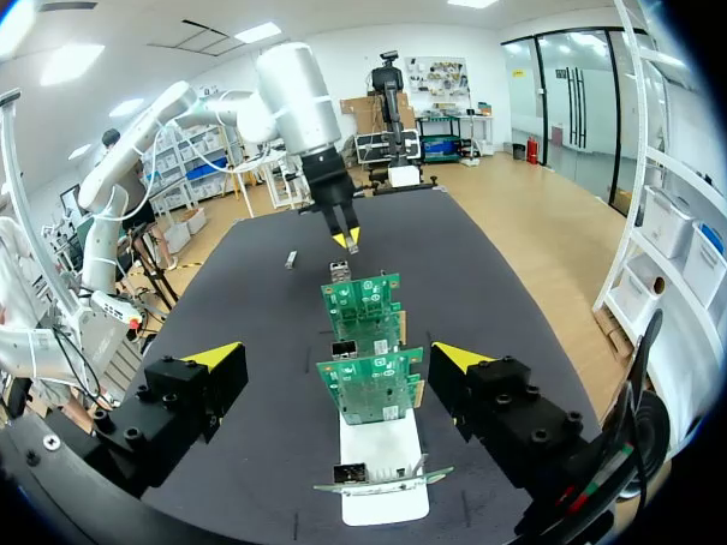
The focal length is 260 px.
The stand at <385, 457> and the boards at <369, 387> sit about 10.6 centimeters from each other.
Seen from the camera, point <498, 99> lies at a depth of 323.5 centimeters.
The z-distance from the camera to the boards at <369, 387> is 16.5 centimeters.
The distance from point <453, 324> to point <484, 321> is 4.7 centimeters.
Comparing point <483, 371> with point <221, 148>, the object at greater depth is point <221, 148>.
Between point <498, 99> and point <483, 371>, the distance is 500.7 centimeters.
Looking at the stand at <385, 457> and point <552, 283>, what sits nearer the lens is the stand at <385, 457>.
